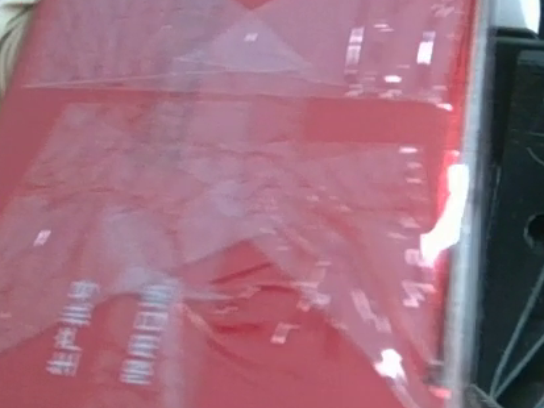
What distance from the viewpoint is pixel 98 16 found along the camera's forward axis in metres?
0.09

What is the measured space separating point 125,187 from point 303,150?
1.7 cm

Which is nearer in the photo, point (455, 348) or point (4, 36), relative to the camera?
point (455, 348)

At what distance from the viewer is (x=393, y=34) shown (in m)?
0.09

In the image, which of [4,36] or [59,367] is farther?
[4,36]

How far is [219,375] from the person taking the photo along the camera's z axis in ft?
0.23

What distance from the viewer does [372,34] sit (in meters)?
0.09

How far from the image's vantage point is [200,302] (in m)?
0.07

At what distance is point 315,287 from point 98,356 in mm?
19

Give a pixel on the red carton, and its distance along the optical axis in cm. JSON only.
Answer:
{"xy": [227, 173], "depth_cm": 8.0}

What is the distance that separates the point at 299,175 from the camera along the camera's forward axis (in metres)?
0.08

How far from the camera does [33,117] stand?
87mm

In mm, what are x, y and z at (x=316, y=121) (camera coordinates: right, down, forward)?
(4, -8, 82)

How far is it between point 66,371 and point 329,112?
3.4 centimetres

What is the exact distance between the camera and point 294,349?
70 millimetres

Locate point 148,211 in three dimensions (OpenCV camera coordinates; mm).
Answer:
(-11, 1, 79)
